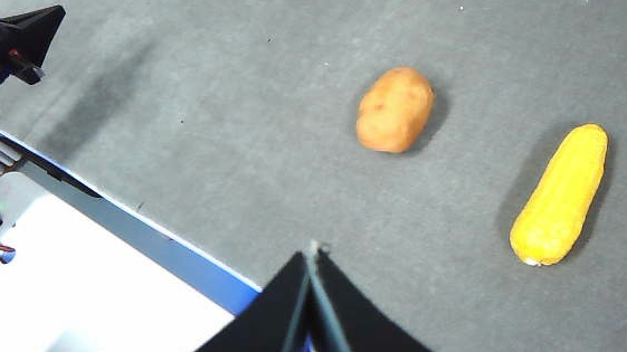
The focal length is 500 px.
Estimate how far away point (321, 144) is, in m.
0.52
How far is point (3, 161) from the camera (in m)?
1.64
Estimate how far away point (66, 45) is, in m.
0.71
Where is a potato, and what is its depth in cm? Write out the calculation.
Location: (393, 112)
Edges: (375, 149), (414, 70)
Size in the image = √((414 - 375)² + (149 - 70)²) = 88 px
Real size ≈ 8.3 cm
Distance = focal length × real size / size in the image = 500 × 8.3 / 88 = 47.2 cm
